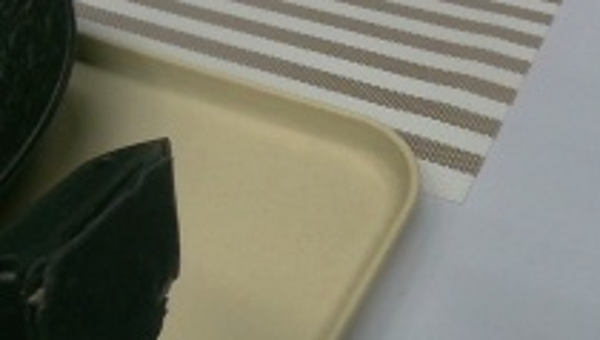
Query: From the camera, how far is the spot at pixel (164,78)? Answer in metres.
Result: Around 0.258 m.
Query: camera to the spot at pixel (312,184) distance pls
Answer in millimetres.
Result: Around 215 mm.
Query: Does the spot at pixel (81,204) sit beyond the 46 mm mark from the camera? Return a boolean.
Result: True
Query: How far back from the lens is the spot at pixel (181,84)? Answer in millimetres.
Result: Around 254 mm.
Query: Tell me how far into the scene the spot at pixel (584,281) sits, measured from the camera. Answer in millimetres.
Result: Around 180 mm.
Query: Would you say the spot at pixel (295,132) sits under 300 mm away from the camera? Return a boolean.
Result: True
